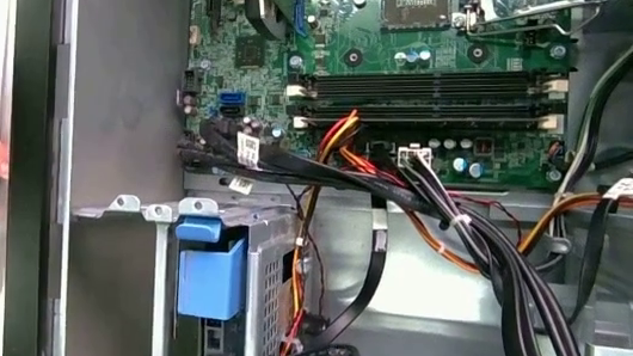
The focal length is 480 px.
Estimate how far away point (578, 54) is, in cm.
27.8
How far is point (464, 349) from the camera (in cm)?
30.4
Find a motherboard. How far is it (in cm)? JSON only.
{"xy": [387, 4], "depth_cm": 30.3}
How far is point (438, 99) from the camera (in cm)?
29.1
